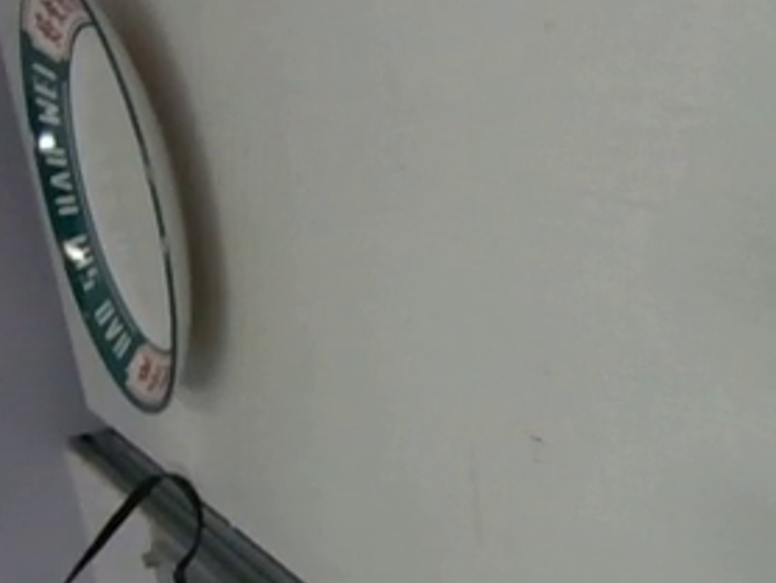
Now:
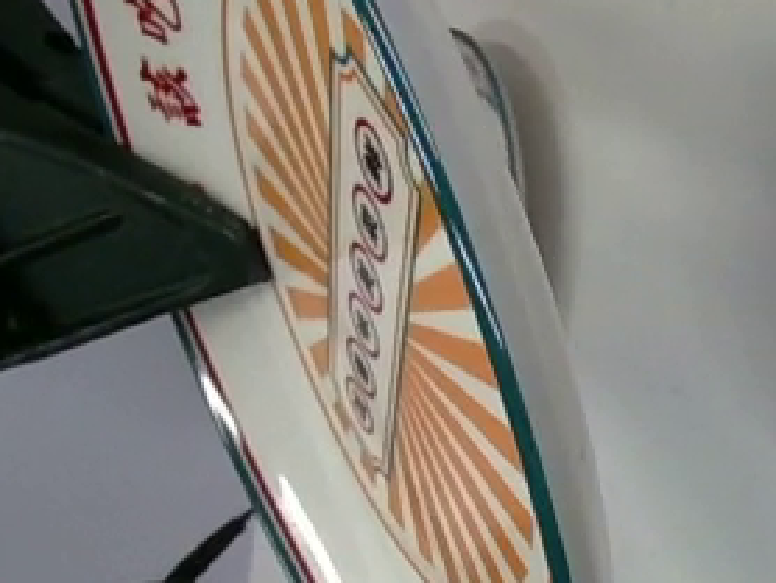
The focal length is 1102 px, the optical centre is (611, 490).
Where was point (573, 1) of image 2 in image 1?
out of view
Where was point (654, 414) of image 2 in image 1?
[308, 260]
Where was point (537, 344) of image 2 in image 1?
moved
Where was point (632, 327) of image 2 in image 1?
[266, 184]
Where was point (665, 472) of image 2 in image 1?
[335, 314]
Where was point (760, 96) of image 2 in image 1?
out of view
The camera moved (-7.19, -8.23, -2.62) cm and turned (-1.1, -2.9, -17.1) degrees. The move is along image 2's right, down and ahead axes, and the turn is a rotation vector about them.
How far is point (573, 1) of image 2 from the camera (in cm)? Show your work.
In image 1: out of view, so can't triangulate
Depth ≈ 44.6 cm
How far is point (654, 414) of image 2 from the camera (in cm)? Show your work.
In image 1: (308, 260)
Lens distortion: small
Corrected for the turn = (308, 260) rotated by (1.1, 2.9, 17.1) degrees = (448, 170)
Shift in y = 170 - 414 = -244 px
Pixels from centre = 170 - 490 = -320 px
Depth = (focal length × move down - pixels from centre × move ahead) / shift = (1102 × (-8.23) - (-320) × (-2.62)) / (-244) = (-9069.46 - 838.4) / (-244) = -9907.86 / (-244) = 40.6 cm
